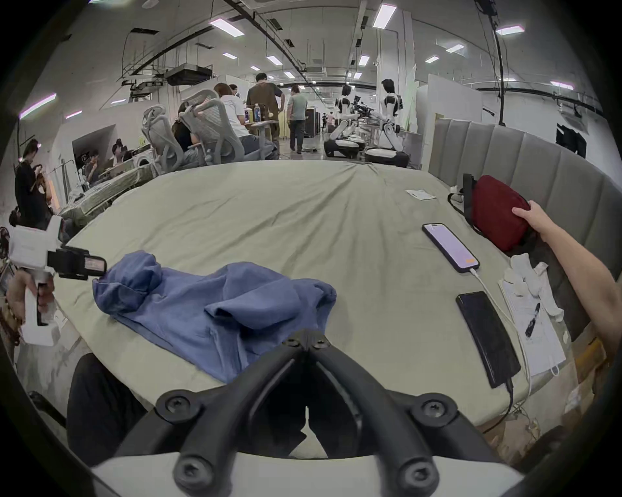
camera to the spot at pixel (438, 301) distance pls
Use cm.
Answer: About 24.1 centimetres from the camera.
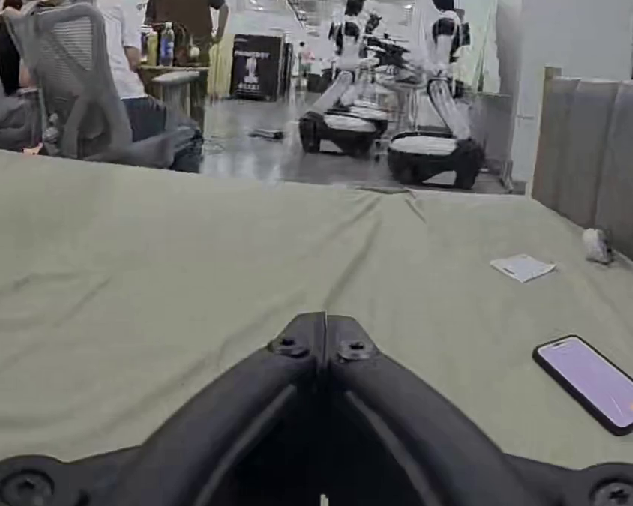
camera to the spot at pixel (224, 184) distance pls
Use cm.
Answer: About 106.1 centimetres from the camera.
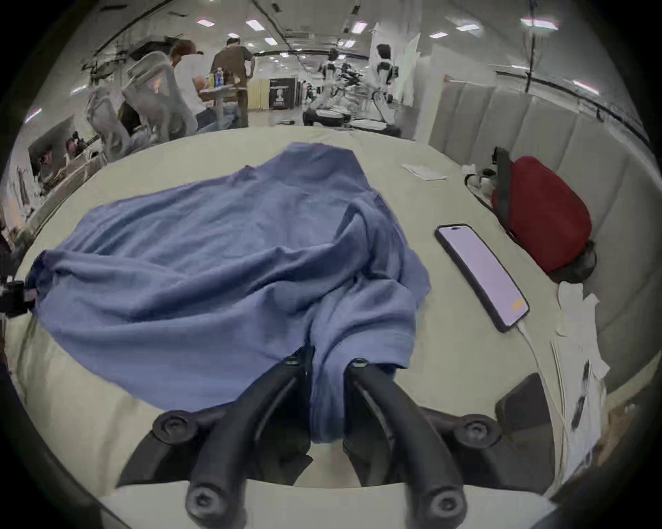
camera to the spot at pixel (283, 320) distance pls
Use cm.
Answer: About 13.2 centimetres from the camera.
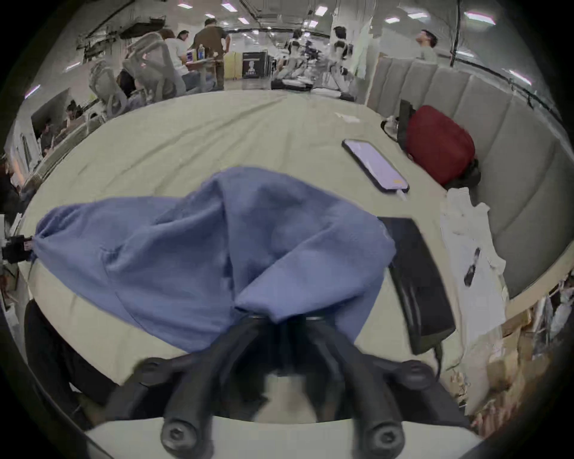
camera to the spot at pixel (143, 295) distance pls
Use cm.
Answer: About 10.3 centimetres from the camera.
